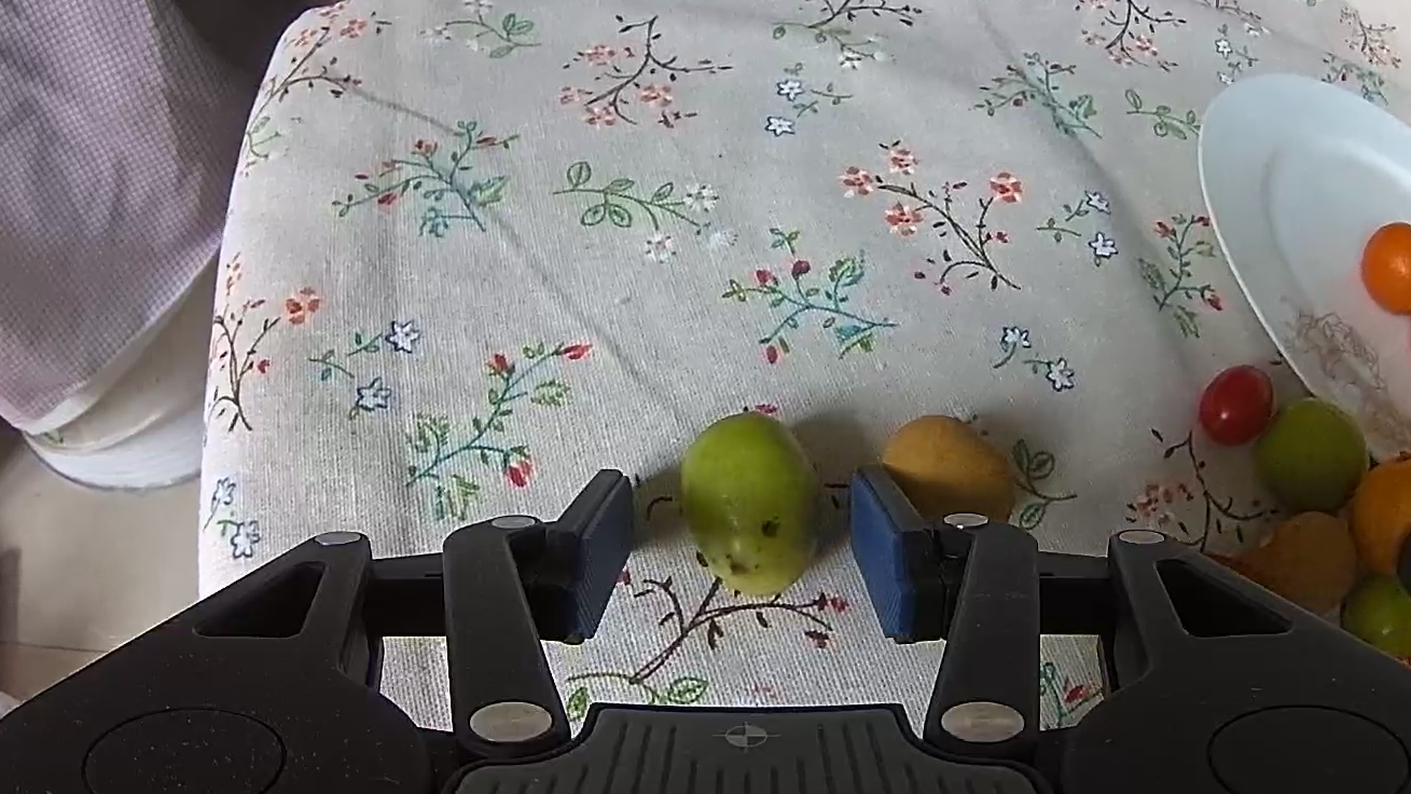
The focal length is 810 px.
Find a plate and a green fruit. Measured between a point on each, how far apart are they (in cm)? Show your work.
Plate: pixel (1285, 153), depth: about 26.0 cm
Green fruit: pixel (749, 504), depth: about 15.1 cm
Offset across the image: about 22.9 cm
Depth offset = 26.0 - 15.1 = 10.9 cm
Distance = sqrt(offset across the image^2 + depth offset^2) = sqrt(22.9^2 + 10.9^2) = 25.4 cm
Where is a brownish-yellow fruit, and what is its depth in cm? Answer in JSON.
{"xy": [944, 467], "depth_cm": 15.7}
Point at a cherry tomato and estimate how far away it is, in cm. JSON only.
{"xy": [1233, 400], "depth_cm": 18.3}
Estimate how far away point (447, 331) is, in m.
0.194
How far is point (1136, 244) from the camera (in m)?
0.229
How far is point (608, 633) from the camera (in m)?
0.154
